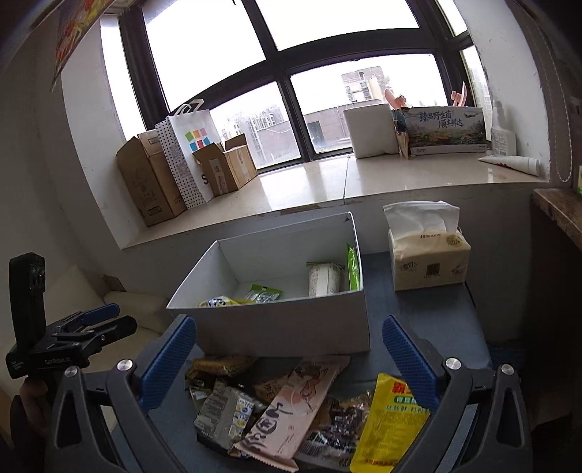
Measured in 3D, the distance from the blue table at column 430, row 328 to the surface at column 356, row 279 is 13.9 centimeters.
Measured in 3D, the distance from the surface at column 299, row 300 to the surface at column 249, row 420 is 15.8 centimeters.
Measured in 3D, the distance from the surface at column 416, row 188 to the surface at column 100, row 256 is 136.8 centimeters.
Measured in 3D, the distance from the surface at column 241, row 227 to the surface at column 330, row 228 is 22.8 centimeters.
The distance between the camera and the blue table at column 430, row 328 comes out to 26.2 centimeters.
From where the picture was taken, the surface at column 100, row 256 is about 88.0 centimeters away.
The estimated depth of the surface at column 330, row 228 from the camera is 41.3 centimeters.
